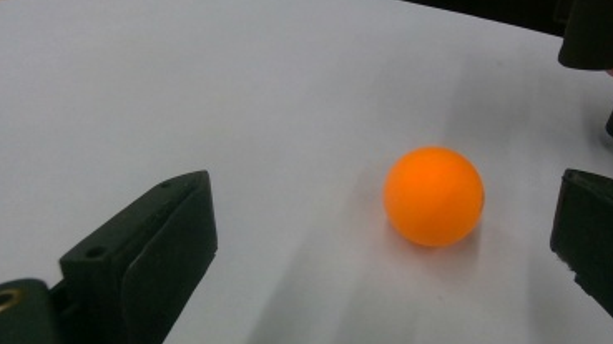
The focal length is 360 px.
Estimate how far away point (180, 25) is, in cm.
28.8
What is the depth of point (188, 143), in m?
0.19
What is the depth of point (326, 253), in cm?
15.0
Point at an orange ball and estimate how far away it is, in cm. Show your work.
Pixel: (434, 191)
Edges: (384, 196), (482, 196)
Size in pixels = 482 − 384 = 98 px
Real size ≈ 3.8 cm
Distance from the camera = focal length × real size ÷ size in pixels = 360 × 3.8 ÷ 98 = 14.0 cm
